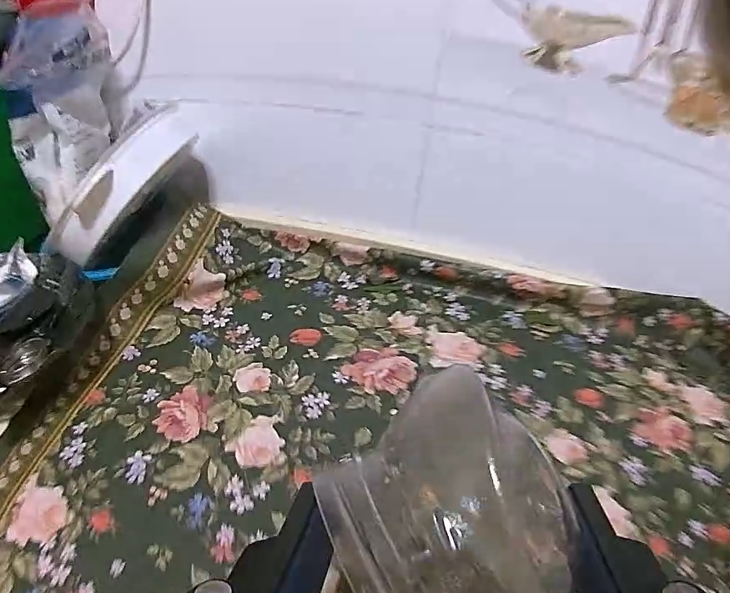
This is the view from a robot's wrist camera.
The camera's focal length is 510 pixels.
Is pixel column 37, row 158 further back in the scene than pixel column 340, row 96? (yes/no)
no
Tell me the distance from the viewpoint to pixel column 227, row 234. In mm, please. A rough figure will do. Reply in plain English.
535 mm, roughly.
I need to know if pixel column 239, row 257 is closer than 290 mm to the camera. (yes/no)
no
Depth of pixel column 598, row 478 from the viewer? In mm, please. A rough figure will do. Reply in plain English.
345 mm or so.
